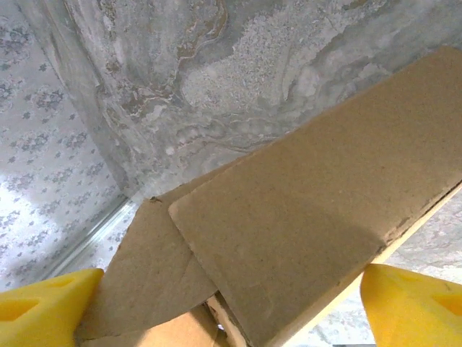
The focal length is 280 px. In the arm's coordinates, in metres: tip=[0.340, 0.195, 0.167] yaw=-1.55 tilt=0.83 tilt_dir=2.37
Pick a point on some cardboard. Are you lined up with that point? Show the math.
Cardboard: pixel (283, 229)
Going straight down, the gripper lands at: (393, 58)
Offset right in the picture ~ 0.005 m, ignoring height (the point only appears left of the landing spot because of the viewpoint)
Offset up in the picture ~ 0.016 m, ignoring height (the point only appears below the landing spot because of the viewpoint)
Picture right, in the arm's axes = (cos(yaw), sin(yaw)) = (cos(-1.55), sin(-1.55)) = (0.021, -1.000)
Picture up, in the arm's axes = (-sin(yaw), cos(yaw)) = (1.000, 0.021)
Move = offset right * picture right + offset up * picture up = 0.005 * (0.021, -1.000) + 0.016 * (1.000, 0.021) = (0.016, -0.005) m
Goal = tip + move = (0.340, 0.195) + (0.016, -0.005) = (0.356, 0.190) m
Distance to move = sqrt(0.016**2 + (-0.005)**2) = 0.017 m
Lined up (within 0.02 m)? 0.017 < 0.02, so yes
